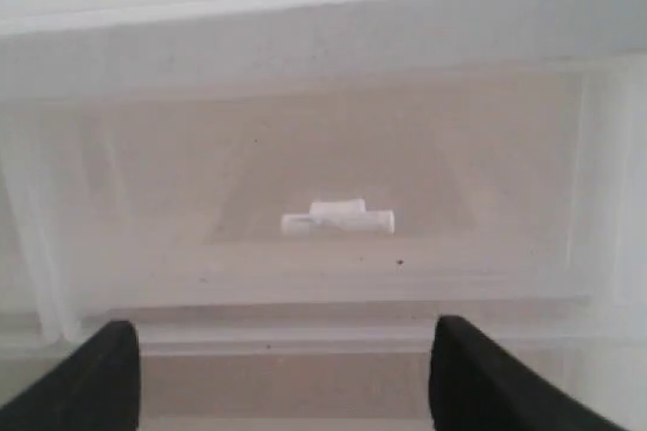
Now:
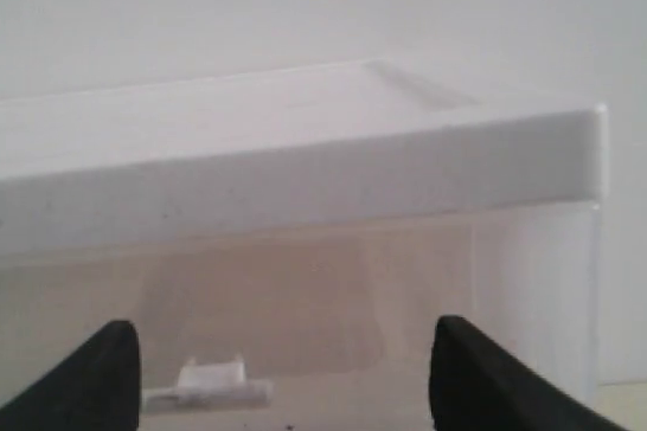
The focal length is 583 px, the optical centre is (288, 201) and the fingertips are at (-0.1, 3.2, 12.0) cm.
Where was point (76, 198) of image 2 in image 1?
[237, 37]
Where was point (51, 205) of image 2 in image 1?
[214, 43]
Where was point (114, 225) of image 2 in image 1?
[267, 64]
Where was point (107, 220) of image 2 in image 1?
[262, 59]
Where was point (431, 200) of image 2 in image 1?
[550, 48]
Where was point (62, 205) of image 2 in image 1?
[224, 43]
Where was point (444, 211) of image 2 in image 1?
[561, 59]
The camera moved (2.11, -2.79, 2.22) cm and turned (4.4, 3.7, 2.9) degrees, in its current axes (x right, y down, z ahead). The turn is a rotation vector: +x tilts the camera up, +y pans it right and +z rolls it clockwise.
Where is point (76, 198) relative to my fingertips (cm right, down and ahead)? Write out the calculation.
Same point in image 1: (237, 37)
Lens distortion: small
Without the rotation = (237, 37) rotated by (-4.4, -3.7, -2.9) degrees = (193, 87)
Shift in x = 193 - 76 = 117 px
Pixels from centre = 193 - 288 = -95 px
Depth = (focal length · move right - pixels from centre · move ahead) / shift = (583 · 2.11 - (-95) · 2.22) / 117 = (1230.13 - (-210.9)) / 117 = 1441.03 / 117 = 12.3 cm
Right of the camera = (x - centre x) · depth / focal length = (76 - 288) · 12.3 / 583 = -4.5 cm
Down from the camera = (y - centre y) · depth / focal length = (198 - 201) · 12.3 / 583 = -0.1 cm
From the fingertips = (right, down, depth) - fingertips = (-4.5, -0.1, 12.3) - (-0.1, 3.2, 12.0) = (-4.4, -3.3, 0.3) cm
Between the fingers? no
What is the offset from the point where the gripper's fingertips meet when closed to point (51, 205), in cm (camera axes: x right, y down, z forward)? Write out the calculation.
Same point in image 1: (214, 43)
Lens distortion: small
Without the rotation = (214, 43) rotated by (-4.4, -3.7, -2.9) degrees = (170, 94)
Shift in x = 170 - 51 = 119 px
Pixels from centre = 170 - 288 = -118 px
Depth = (focal length · move right - pixels from centre · move ahead) / shift = (583 · 2.11 - (-118) · 2.22) / 119 = (1230.13 - (-261.96)) / 119 = 1492.09 / 119 = 12.5 cm
Right of the camera = (x - centre x) · depth / focal length = (51 - 288) · 12.5 / 583 = -5.1 cm
Down from the camera = (y - centre y) · depth / focal length = (205 - 201) · 12.5 / 583 = 0.1 cm
From the fingertips = (right, down, depth) - fingertips = (-5.1, 0.1, 12.5) - (-0.1, 3.2, 12.0) = (-5.0, -3.1, 0.5) cm
Between the fingers? no
